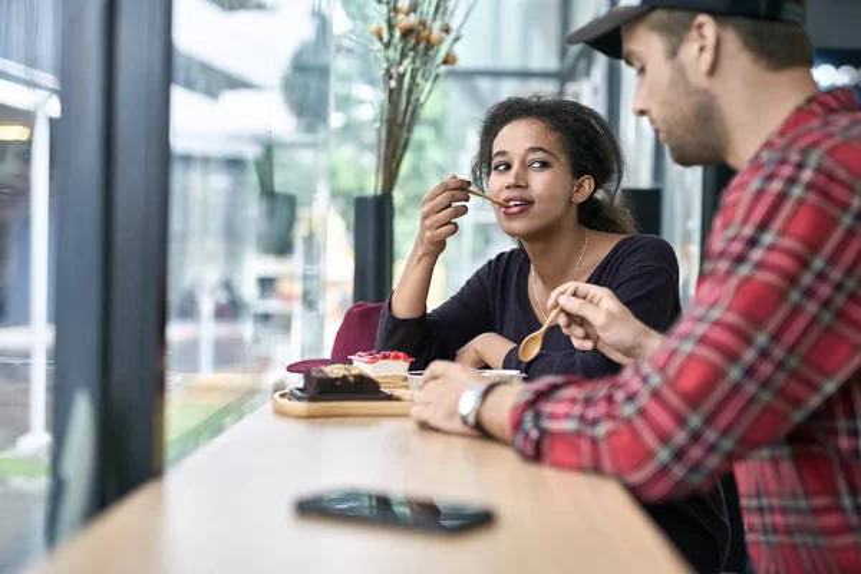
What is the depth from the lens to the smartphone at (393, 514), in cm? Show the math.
Edges: (299, 498), (490, 523)
Actual size across the line of sight ≈ 18.4 cm
Size in pixels = √((490 − 299)² + (523 − 498)²) = 193 px
Focal length ≈ 1090 px
Distance from the camera = focal length × actual size ÷ size in pixels = 1090 × 18.4 ÷ 193 = 103.9 cm
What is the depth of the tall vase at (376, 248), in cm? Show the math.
Edges: (373, 195), (373, 302)
Actual size across the line of sight ≈ 35.9 cm
Size in pixels = 302 − 195 = 107 px
Distance from the camera = focal length × actual size ÷ size in pixels = 1090 × 35.9 ÷ 107 = 365.7 cm
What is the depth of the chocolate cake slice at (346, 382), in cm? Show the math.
Edges: (289, 397), (392, 396)
Actual size across the line of sight ≈ 16.3 cm
Size in pixels = √((392 − 289)² + (397 − 396)²) = 103 px
Distance from the camera = focal length × actual size ÷ size in pixels = 1090 × 16.3 ÷ 103 = 172.5 cm
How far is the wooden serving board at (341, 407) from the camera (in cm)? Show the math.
Edges: (271, 403), (410, 411)
Actual size across the line of sight ≈ 21.7 cm
Size in pixels = √((410 − 271)² + (411 − 403)²) = 139 px
Distance from the camera = focal length × actual size ÷ size in pixels = 1090 × 21.7 ÷ 139 = 170.2 cm
